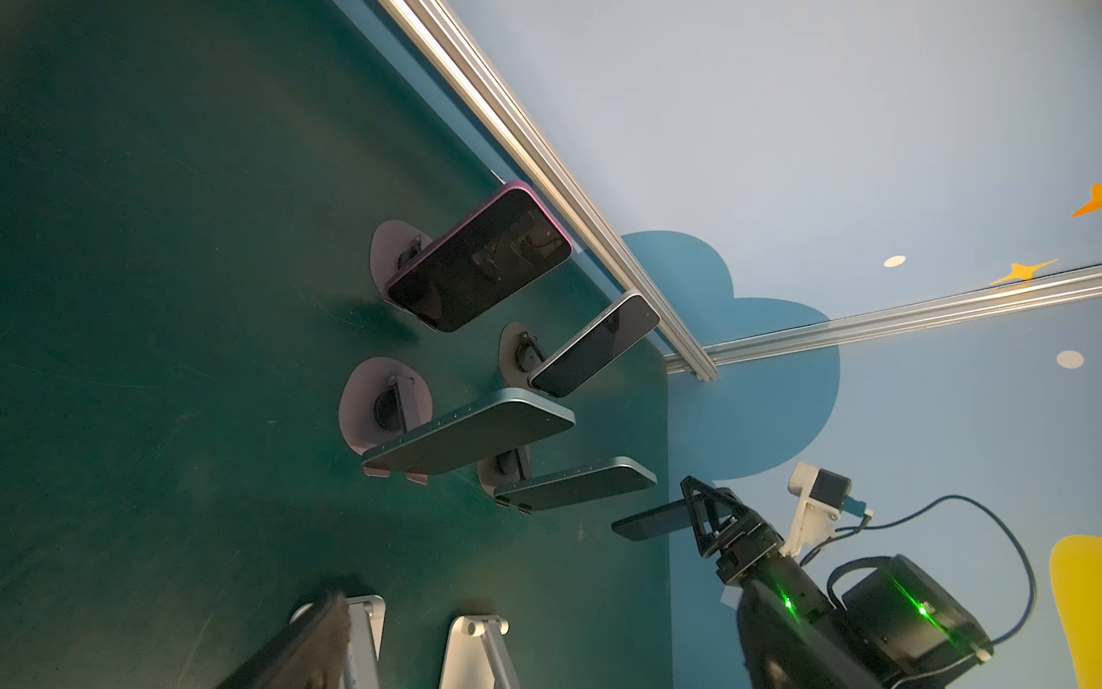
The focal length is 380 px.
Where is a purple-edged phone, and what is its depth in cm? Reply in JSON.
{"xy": [511, 242], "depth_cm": 27.7}
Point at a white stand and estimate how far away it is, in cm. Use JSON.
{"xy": [476, 656], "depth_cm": 34.8}
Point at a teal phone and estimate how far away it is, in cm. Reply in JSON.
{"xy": [507, 420], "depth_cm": 22.7}
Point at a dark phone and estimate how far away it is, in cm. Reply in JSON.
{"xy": [621, 326], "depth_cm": 38.9}
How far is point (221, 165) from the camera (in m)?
0.255
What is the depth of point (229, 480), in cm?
23.6
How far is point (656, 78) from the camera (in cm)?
37.6
